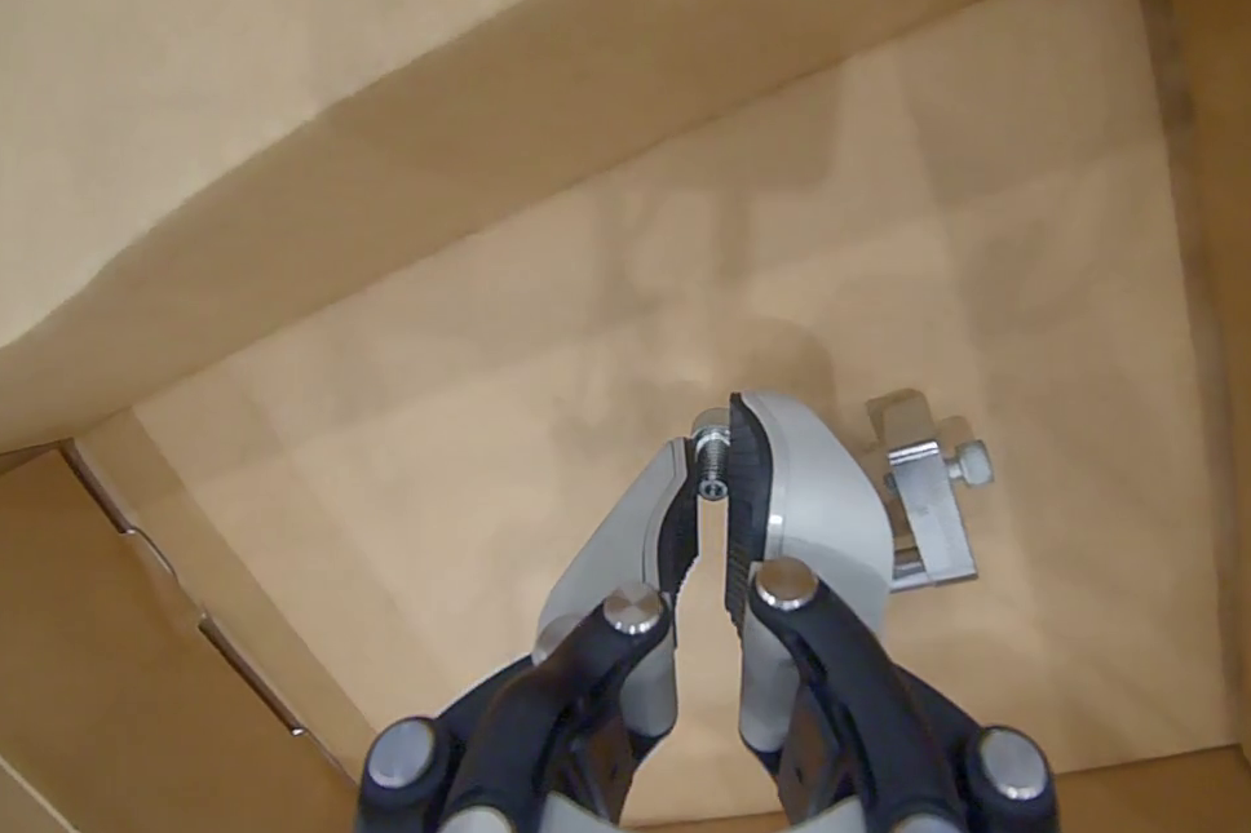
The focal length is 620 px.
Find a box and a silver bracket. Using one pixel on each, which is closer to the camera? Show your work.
Box: pixel (431, 151), depth ~ 8.7 cm
Silver bracket: pixel (913, 468), depth ~ 12.1 cm
Compare the depths: 8.7 < 12.1
Answer: box
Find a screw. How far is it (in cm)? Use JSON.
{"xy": [711, 430], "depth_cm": 12.8}
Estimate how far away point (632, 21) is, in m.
0.07
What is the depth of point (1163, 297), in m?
0.12
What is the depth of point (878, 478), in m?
0.14
